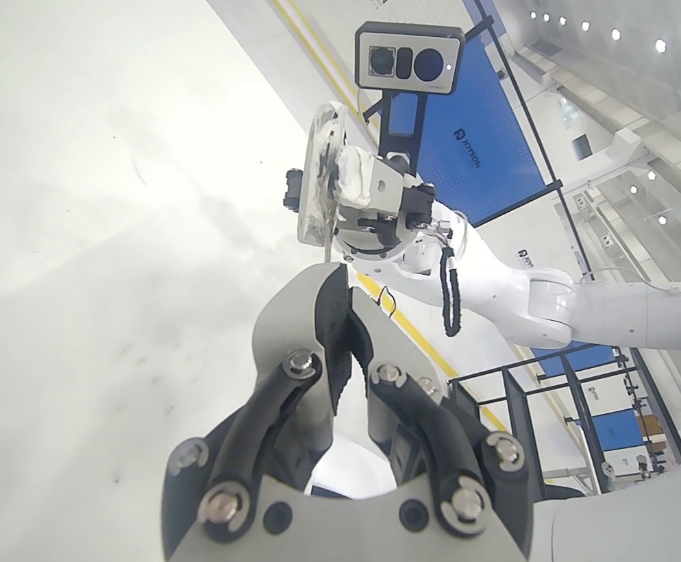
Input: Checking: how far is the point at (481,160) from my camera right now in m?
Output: Somewhere near 2.919 m.
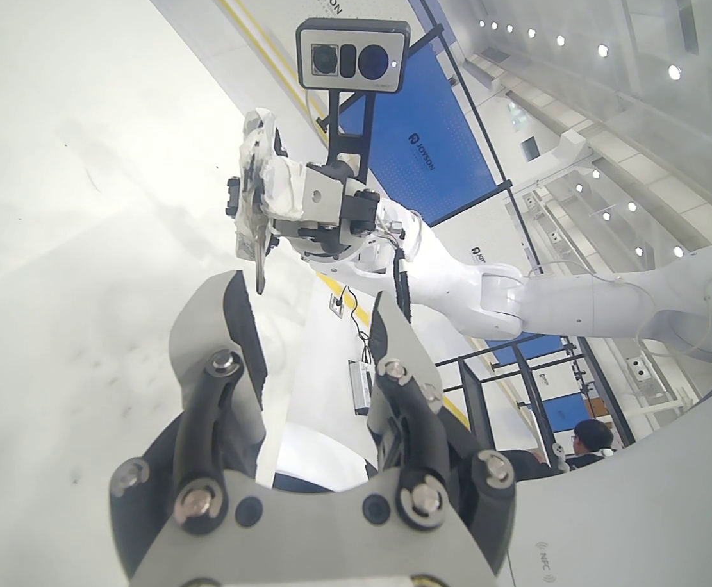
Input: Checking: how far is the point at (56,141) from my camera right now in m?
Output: Somewhere near 0.233 m.
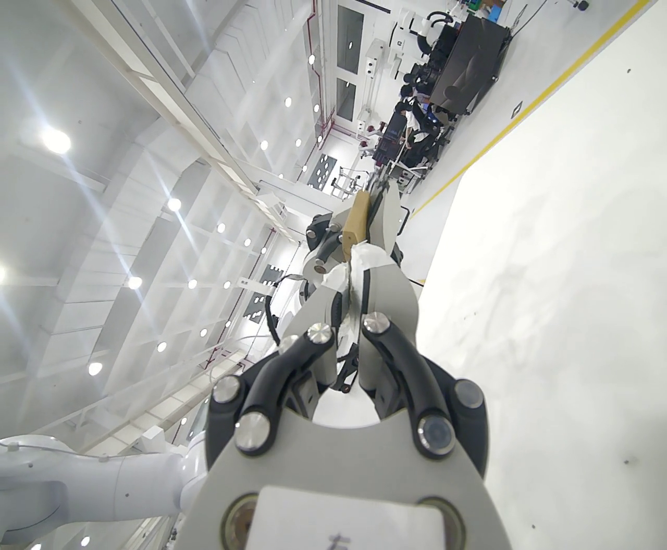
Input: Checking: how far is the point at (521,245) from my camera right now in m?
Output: Somewhere near 0.306 m.
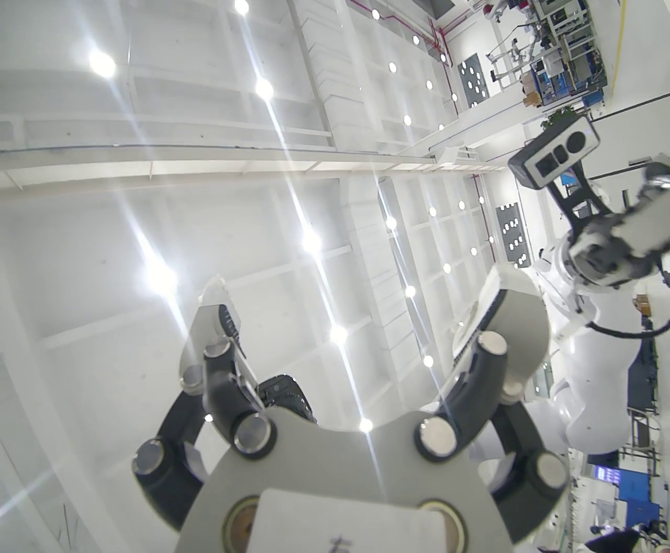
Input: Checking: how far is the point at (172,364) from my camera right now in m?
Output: Somewhere near 2.231 m.
